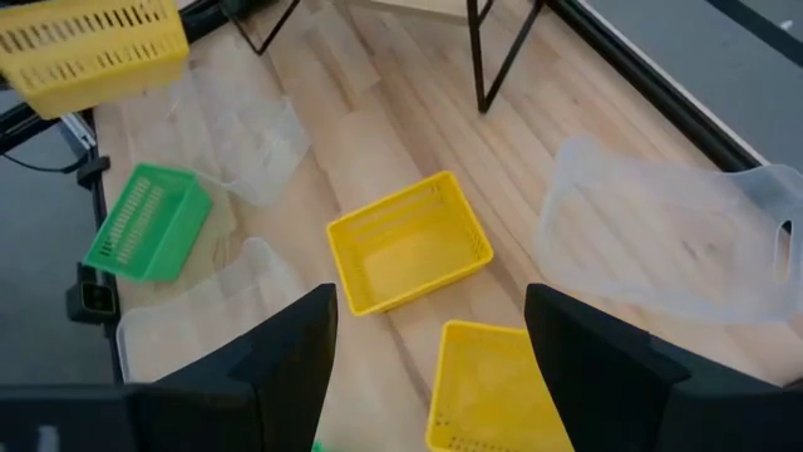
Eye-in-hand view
Robot, how far are your fingertips from the yellow basket located at column 408, row 244?
A) 37 cm B) 53 cm

A

